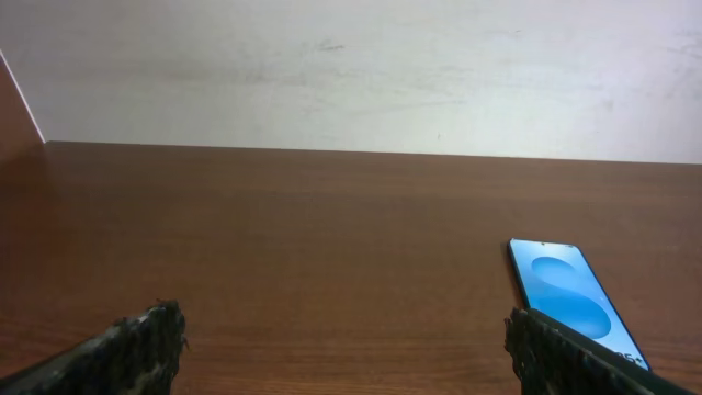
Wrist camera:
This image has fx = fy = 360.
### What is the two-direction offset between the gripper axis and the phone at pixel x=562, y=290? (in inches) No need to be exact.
The sideways and vertical offset from the gripper's axis to the phone at pixel x=562, y=290 is 8 inches right and 6 inches down.

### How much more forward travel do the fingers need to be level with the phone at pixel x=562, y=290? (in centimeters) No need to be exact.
Counting only the direction the gripper points, the phone at pixel x=562, y=290 is ahead of the jaw tips by 19 centimeters.

